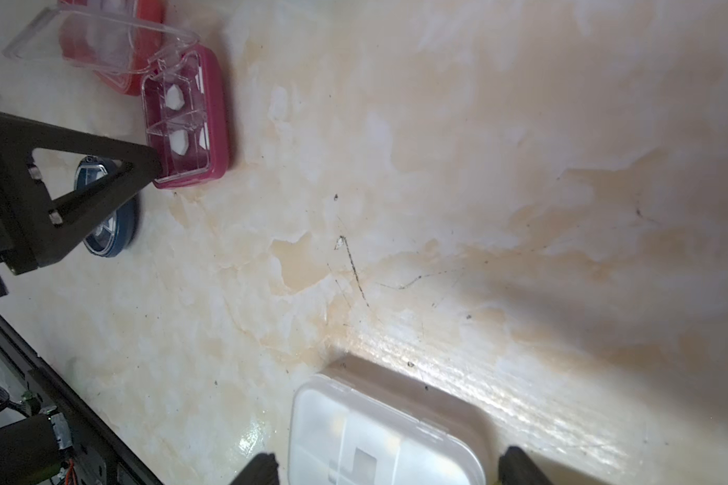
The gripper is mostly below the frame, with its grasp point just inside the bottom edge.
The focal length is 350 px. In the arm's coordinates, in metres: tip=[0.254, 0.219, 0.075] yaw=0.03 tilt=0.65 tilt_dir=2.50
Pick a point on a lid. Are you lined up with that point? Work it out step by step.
Lid: pixel (385, 477)
Spot straight below the gripper: (471, 389)
Offset right in the picture ≈ -0.033 m
Offset up in the picture ≈ -0.039 m
Picture right, in the arm's axes = (cos(yaw), sin(yaw)) = (cos(0.03), sin(0.03)) = (1.000, 0.030)
Picture up, in the arm's axes = (-sin(yaw), cos(yaw)) = (-0.030, 1.000)
Move = offset right × picture right + offset up × picture up = -0.033 × (1.000, 0.030) + (-0.039) × (-0.030, 1.000) = (-0.032, -0.040) m
New position = tip + move = (0.254, 0.219) + (-0.032, -0.040) = (0.222, 0.179) m
Distance to move = √((-0.032)² + (-0.040)²) = 0.051 m
Lined up (within 0.02 m)? 0.051 ≥ 0.02, so no
